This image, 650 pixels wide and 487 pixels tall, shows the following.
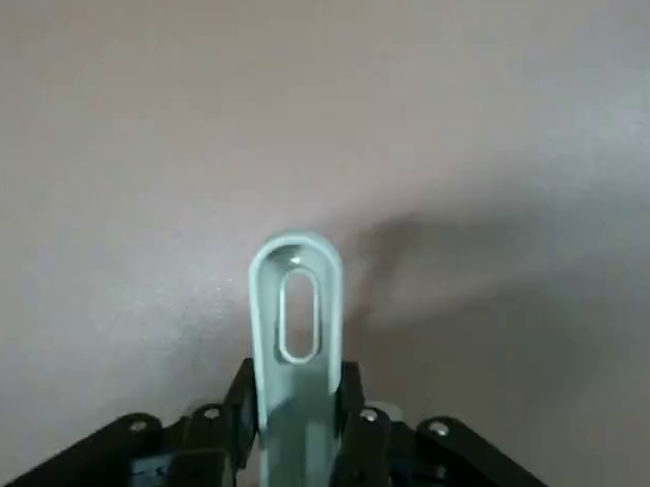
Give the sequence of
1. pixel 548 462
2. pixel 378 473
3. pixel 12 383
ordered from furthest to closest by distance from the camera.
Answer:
pixel 12 383, pixel 548 462, pixel 378 473

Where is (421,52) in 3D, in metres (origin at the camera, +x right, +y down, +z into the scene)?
(0.053, -0.105, 0.223)

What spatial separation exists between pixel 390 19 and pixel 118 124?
16.5cm

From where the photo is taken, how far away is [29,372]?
8.99 inches

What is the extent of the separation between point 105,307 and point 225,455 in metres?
0.171

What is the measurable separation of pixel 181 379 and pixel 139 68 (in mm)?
180

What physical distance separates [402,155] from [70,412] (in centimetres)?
23.5

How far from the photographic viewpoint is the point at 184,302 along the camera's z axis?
22.5 cm

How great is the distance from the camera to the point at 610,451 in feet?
0.673

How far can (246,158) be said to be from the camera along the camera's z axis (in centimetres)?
22.7

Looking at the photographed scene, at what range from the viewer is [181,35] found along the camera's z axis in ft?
0.768

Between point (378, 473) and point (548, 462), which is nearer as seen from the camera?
point (378, 473)

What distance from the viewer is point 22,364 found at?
0.751 ft

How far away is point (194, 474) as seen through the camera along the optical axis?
0.077 m

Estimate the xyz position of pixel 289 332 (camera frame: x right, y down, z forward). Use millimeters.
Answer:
(-19, 48, 219)

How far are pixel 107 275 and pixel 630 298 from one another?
0.931ft

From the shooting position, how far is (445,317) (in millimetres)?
215

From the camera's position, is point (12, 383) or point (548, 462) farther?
point (12, 383)

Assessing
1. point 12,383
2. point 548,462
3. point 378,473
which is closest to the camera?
point 378,473

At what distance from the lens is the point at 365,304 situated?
0.218 metres

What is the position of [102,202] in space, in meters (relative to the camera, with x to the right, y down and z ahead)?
(-0.127, -0.024, 0.231)

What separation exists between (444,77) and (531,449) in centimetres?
20.3
